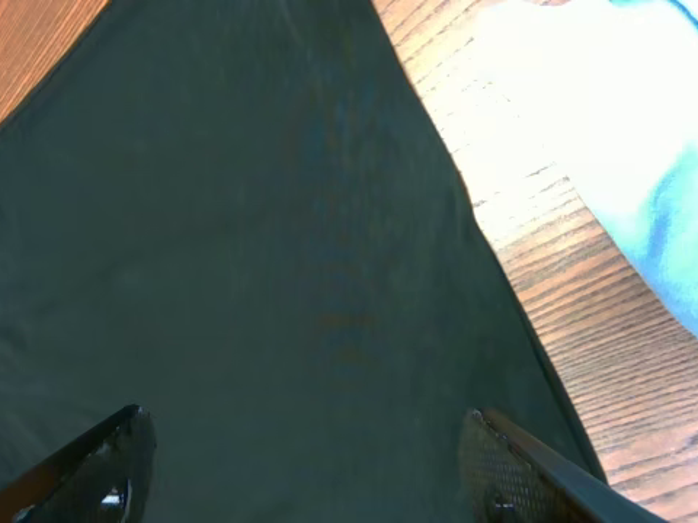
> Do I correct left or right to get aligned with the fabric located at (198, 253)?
Left
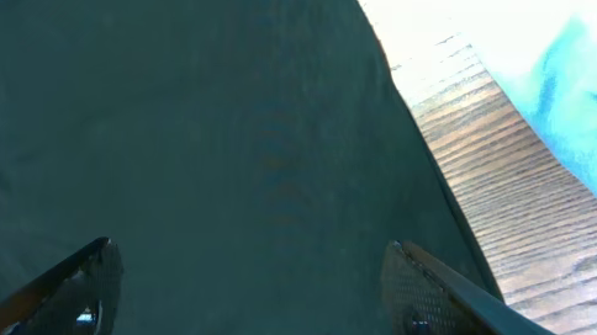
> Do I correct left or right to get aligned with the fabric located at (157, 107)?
Left
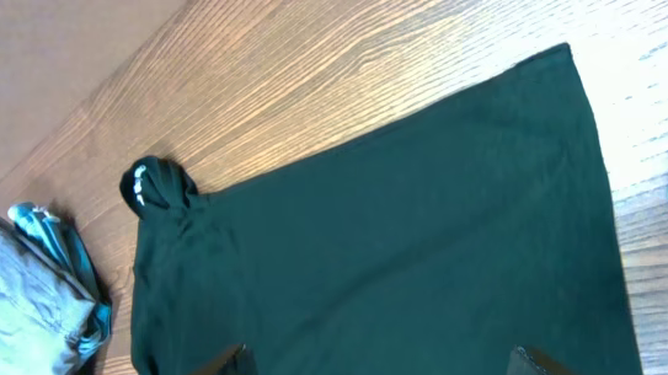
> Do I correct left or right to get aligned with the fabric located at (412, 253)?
Right
